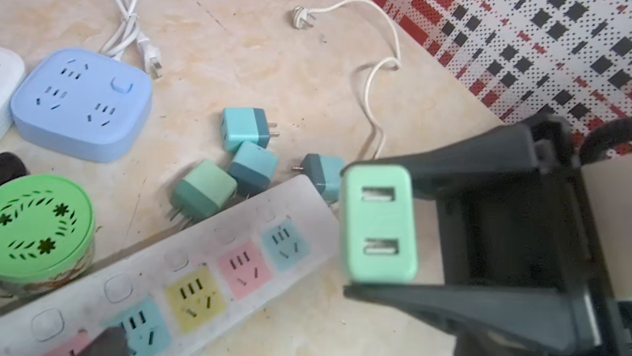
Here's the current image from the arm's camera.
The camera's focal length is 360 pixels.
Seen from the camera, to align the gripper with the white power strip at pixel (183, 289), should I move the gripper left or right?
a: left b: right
a
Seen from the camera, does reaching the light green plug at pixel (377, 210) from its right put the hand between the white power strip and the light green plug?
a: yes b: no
b
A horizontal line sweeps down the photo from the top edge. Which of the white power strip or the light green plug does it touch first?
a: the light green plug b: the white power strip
a
